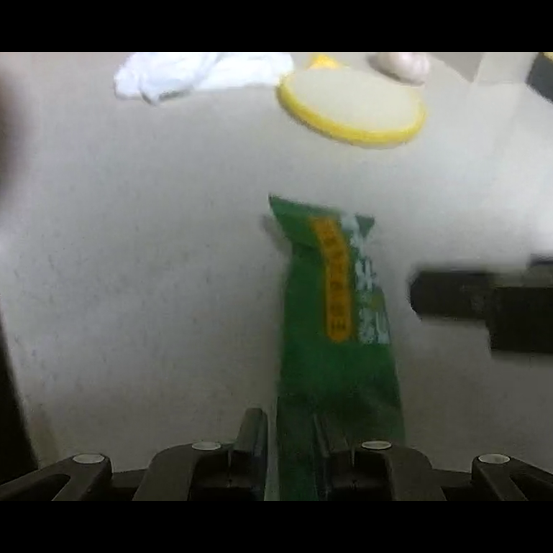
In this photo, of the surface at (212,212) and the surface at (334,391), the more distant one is the surface at (212,212).
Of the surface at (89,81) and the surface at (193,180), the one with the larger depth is the surface at (89,81).
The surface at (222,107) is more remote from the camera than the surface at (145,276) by 122 mm.
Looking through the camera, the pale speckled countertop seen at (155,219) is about 283 mm away.
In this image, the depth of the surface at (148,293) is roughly 247 mm.
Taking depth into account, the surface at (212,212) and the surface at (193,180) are 31 mm apart.
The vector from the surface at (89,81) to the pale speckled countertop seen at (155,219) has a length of 180 mm.
